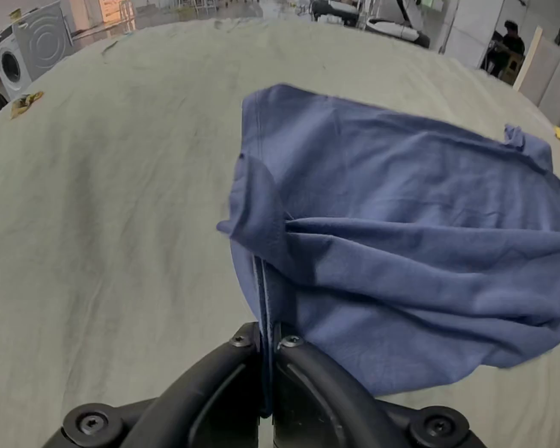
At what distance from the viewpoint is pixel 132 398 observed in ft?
0.331

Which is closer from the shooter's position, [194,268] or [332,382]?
[332,382]

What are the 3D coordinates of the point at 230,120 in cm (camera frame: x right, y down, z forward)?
(-5.4, -11.4, 25.1)

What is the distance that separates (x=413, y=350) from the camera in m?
0.123

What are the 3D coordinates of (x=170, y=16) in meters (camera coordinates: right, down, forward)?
(-2.051, -3.995, 3.226)

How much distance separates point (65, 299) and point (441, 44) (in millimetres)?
4095

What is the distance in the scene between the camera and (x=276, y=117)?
0.236 meters

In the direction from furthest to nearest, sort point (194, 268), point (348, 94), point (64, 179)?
point (348, 94) > point (64, 179) > point (194, 268)

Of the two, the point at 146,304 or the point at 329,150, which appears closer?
the point at 146,304

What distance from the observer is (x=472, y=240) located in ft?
0.503

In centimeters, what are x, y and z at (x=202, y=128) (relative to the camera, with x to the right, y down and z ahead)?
(-8.2, -10.3, 24.0)

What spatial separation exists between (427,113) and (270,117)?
281 mm

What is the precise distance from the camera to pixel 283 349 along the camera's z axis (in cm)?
8.3

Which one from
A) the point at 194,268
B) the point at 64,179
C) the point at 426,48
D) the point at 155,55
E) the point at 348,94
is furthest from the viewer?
the point at 426,48

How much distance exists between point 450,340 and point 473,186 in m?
0.163

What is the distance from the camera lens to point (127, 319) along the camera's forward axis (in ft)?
0.417

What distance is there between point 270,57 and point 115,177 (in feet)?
1.183

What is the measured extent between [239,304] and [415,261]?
0.374 ft

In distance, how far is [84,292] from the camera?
0.429 feet

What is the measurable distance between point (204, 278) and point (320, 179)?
0.384ft

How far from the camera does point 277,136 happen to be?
0.220m

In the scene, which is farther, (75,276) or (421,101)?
(421,101)

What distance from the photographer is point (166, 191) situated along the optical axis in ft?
0.614
